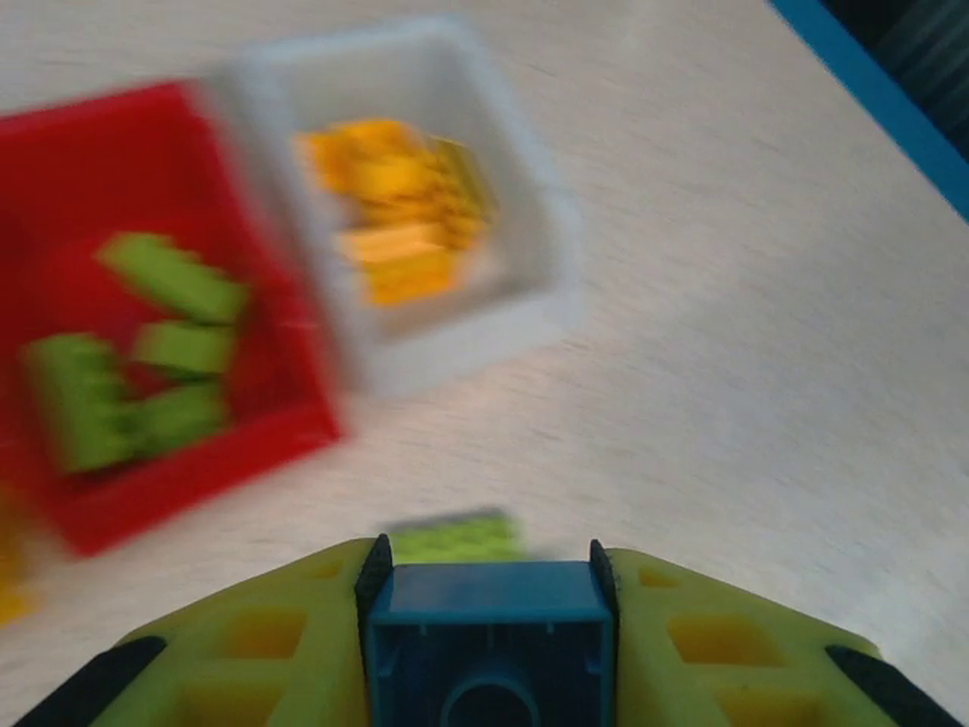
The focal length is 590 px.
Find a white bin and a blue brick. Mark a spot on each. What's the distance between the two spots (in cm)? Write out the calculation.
White bin: at (454, 341), depth ~ 28.5 cm
Blue brick: at (489, 667), depth ~ 6.9 cm
Difference in the image plane ~ 4.8 cm
Depth difference = 28.5 - 6.9 = 21.6 cm
Distance = sqrt(difference in the image plane**2 + depth difference**2) = sqrt(4.8**2 + 21.6**2) = 22.1 cm
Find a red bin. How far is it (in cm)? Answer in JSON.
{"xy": [197, 477], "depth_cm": 24.5}
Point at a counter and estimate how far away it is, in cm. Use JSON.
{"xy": [727, 379], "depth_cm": 35.5}
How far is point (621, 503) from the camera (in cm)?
31.4
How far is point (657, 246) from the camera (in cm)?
38.4
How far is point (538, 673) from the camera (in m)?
0.070
